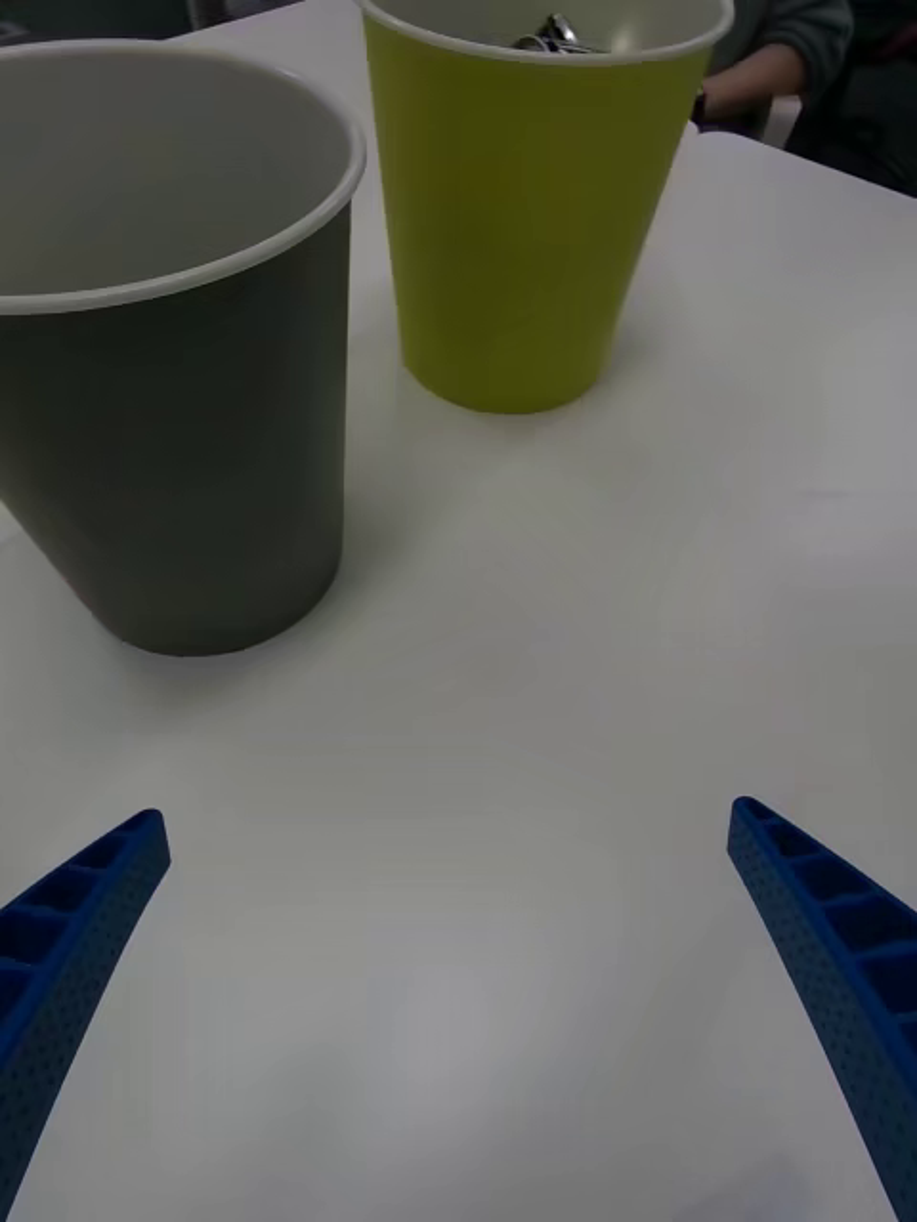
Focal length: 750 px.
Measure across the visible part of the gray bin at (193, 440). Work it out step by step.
Actual span ≈ 28.6 cm
Edges: (183, 48), (183, 655)
Span in the image = 655 - 48 = 607 px
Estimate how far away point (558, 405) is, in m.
0.552
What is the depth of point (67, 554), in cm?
34.0
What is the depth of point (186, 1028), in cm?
31.3
